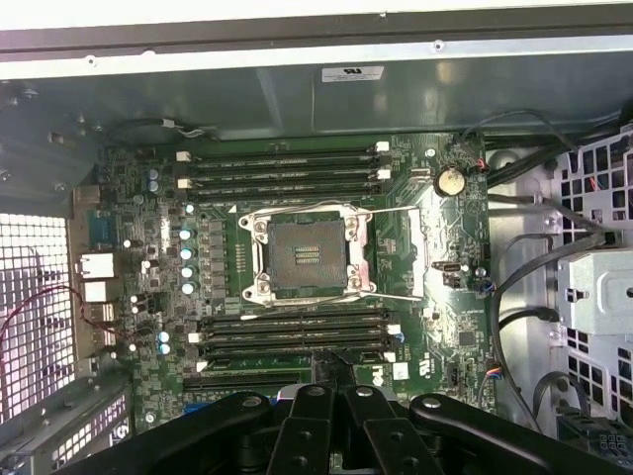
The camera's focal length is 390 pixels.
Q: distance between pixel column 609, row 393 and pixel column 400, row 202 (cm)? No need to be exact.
20
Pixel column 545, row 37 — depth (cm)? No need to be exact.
15
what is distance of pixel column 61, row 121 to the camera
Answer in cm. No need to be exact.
22
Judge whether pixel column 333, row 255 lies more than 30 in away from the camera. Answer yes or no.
no
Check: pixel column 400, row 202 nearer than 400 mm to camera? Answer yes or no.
yes
